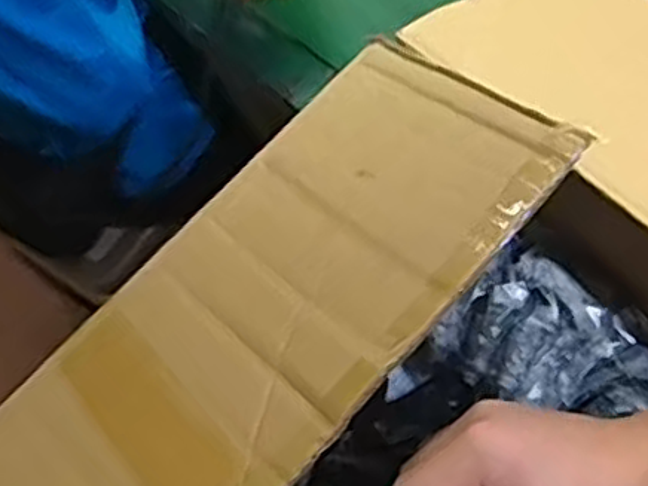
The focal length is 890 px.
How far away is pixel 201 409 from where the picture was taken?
0.445 metres

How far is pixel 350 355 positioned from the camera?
42.1 centimetres

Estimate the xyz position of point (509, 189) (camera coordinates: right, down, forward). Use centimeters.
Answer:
(8.8, -2.5, 42.0)

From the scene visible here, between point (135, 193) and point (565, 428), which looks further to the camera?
point (135, 193)

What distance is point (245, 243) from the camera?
49.6 cm

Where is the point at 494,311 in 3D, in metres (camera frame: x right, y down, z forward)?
(0.108, 0.043, 0.556)

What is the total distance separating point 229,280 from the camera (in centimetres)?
48.6

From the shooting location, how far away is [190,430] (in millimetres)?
441

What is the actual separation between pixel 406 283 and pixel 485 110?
0.103 metres

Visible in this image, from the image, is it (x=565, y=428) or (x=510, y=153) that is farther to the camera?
(x=510, y=153)

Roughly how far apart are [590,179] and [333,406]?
199mm

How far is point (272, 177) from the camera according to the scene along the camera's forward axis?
51.5cm

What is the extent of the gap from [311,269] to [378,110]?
0.100 metres

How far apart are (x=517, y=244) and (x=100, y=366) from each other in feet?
0.884

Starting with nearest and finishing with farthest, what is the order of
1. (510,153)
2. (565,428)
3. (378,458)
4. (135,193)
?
(565,428)
(510,153)
(378,458)
(135,193)

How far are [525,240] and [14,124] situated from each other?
2.011 feet

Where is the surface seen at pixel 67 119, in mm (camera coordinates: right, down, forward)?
(-232, -111, 896)

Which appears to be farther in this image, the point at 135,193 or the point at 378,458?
the point at 135,193

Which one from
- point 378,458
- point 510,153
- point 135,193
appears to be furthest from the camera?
point 135,193

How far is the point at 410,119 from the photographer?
484 millimetres

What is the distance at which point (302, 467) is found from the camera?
1.315 feet

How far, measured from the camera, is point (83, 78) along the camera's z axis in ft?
2.842

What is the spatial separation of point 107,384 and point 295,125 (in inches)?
6.98
